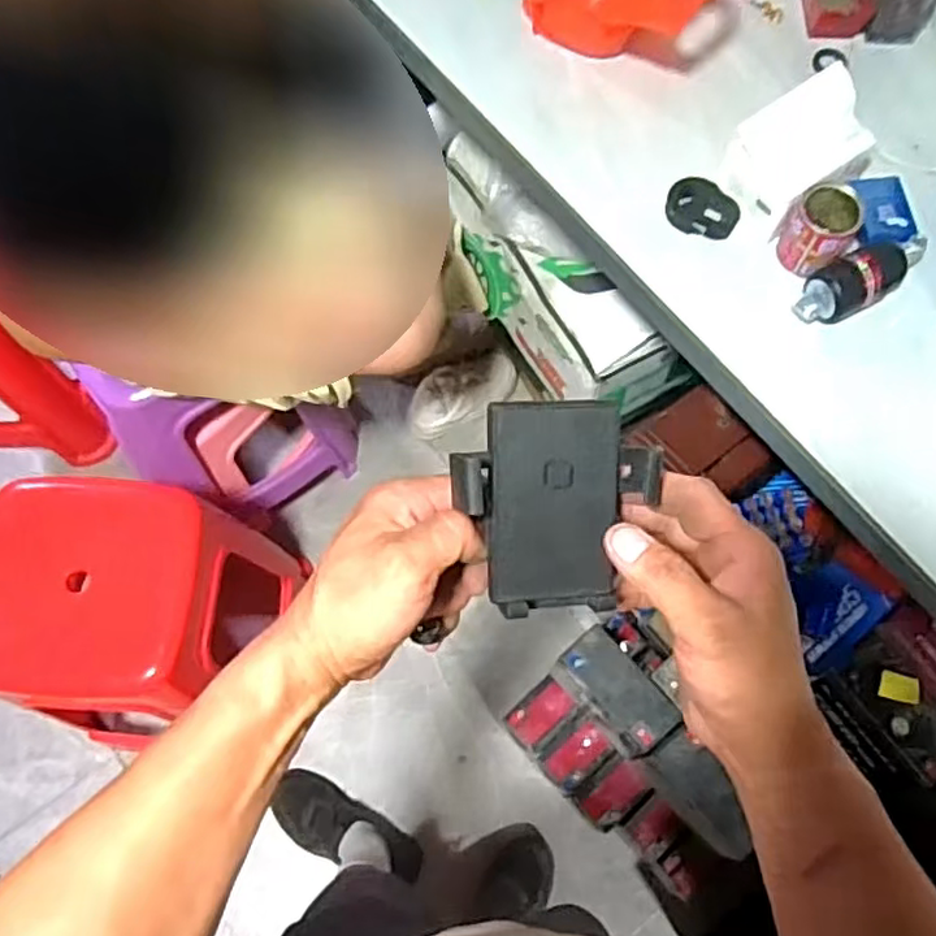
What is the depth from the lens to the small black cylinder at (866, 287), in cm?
79.9
